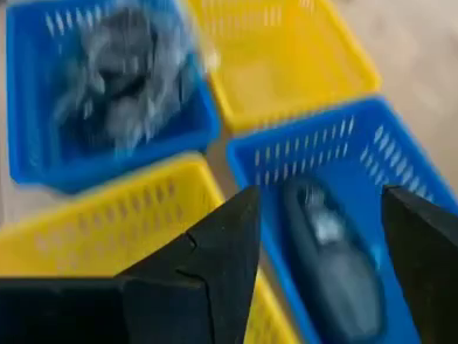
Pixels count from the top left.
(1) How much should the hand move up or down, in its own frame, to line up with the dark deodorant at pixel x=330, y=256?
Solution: down: 3.1 inches
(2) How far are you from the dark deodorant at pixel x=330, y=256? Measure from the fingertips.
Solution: 4.3 inches
